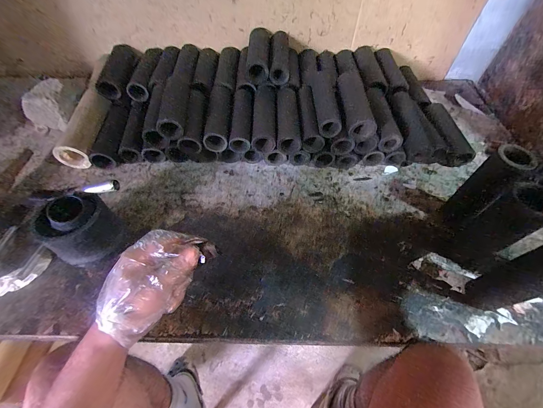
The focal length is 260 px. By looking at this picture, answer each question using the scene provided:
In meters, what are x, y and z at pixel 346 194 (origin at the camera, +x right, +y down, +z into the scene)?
(0.170, -0.022, 0.581)

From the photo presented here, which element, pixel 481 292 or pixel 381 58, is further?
pixel 381 58

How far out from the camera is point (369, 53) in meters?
0.723

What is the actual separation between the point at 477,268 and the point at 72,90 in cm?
111.0

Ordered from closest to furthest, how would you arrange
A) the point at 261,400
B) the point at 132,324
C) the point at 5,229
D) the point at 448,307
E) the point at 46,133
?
the point at 132,324 < the point at 448,307 < the point at 5,229 < the point at 46,133 < the point at 261,400

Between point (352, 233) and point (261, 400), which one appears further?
point (261, 400)

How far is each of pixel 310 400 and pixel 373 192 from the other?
678 millimetres

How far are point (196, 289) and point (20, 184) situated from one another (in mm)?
497

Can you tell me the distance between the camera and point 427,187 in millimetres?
587

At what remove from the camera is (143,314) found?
274mm

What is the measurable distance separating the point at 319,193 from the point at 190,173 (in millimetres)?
307

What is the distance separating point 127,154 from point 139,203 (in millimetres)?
151

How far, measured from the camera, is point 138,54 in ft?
2.379

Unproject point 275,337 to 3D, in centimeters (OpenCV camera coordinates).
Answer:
(0.7, 21.6, 41.3)

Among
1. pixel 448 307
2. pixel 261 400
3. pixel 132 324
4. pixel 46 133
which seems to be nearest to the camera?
pixel 132 324

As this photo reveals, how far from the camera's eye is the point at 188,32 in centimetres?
73.1

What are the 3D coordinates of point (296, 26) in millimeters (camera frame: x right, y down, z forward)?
(68, -486, 698)

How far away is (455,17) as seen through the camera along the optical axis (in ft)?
2.251

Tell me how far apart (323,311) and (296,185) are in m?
0.279

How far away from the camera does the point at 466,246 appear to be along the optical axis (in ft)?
1.594

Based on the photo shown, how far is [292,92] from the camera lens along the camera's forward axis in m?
0.641

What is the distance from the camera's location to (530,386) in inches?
28.64

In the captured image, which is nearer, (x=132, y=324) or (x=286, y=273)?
(x=132, y=324)
